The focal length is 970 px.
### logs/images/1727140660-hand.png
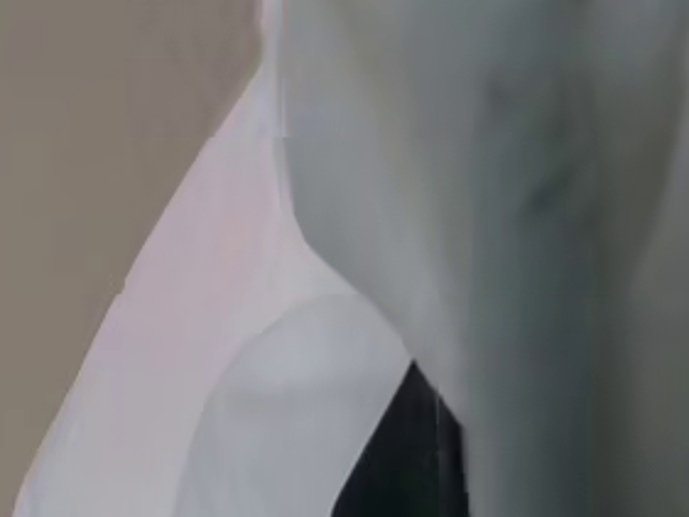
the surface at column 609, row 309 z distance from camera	7.0 cm
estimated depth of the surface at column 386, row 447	7.6 cm
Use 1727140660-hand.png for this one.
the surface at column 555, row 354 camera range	6.9 cm
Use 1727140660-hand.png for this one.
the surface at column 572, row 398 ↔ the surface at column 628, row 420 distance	0.4 cm
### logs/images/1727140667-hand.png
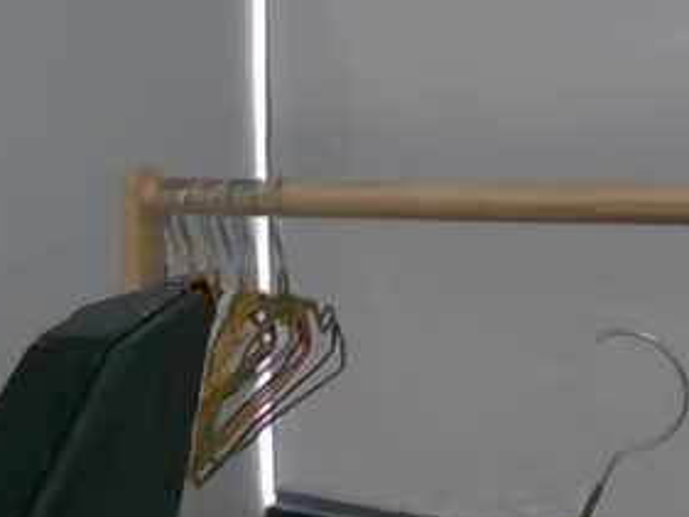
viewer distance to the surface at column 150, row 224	87.1 cm
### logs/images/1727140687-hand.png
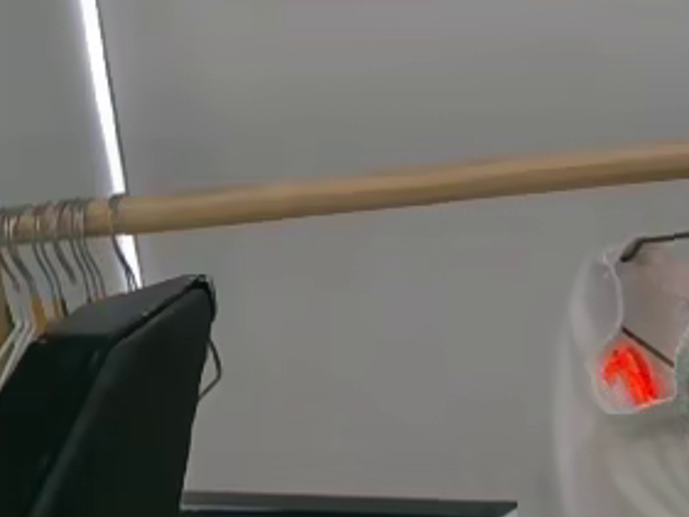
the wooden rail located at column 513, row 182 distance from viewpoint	75.0 cm
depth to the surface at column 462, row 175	76.5 cm
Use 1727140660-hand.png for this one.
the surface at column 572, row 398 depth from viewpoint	6.7 cm
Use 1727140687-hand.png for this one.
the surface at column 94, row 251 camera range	94.0 cm
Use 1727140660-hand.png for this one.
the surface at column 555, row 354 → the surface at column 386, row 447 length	1.6 cm
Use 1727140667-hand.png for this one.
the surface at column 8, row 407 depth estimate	7.4 cm
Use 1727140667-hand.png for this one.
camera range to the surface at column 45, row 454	6.9 cm
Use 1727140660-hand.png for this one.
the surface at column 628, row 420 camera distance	6.5 cm
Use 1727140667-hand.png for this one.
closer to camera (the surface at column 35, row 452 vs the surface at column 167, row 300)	the surface at column 35, row 452
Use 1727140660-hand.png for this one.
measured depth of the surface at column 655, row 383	6.8 cm
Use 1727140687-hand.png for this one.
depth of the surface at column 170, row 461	9.5 cm
